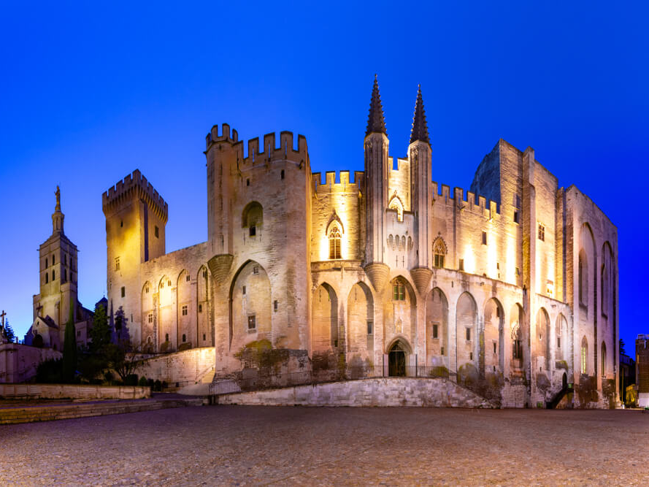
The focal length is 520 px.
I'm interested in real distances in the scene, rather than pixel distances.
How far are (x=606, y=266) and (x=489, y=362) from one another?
25188 mm

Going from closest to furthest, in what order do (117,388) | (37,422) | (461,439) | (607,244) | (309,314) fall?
(461,439) → (37,422) → (117,388) → (309,314) → (607,244)

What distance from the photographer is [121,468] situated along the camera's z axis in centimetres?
782

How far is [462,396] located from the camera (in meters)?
25.5

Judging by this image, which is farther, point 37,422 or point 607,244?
point 607,244

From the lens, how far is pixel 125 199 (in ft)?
152

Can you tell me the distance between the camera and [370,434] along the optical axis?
11.9 meters

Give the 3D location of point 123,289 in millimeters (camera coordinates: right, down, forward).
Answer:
(-17466, 3983, 44652)

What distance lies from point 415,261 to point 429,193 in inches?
183

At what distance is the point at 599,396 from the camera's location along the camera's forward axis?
43875 millimetres

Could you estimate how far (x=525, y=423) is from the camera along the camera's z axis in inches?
652

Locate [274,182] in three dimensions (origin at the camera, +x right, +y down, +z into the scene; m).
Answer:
(-2.88, -3.56, 29.94)

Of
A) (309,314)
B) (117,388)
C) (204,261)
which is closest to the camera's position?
(117,388)

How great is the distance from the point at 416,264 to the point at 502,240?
10643 mm

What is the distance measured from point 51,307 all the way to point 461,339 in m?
44.6

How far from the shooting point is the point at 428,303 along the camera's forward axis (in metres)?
32.7

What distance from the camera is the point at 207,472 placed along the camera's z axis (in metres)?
7.57

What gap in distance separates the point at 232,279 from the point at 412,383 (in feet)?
39.1

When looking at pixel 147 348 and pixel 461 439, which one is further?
pixel 147 348

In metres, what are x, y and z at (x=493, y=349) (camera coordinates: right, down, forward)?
(11.49, 7.18, 35.20)

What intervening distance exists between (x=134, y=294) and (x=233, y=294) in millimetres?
16748

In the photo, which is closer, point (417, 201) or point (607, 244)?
point (417, 201)

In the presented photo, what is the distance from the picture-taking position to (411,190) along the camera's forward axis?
106 ft
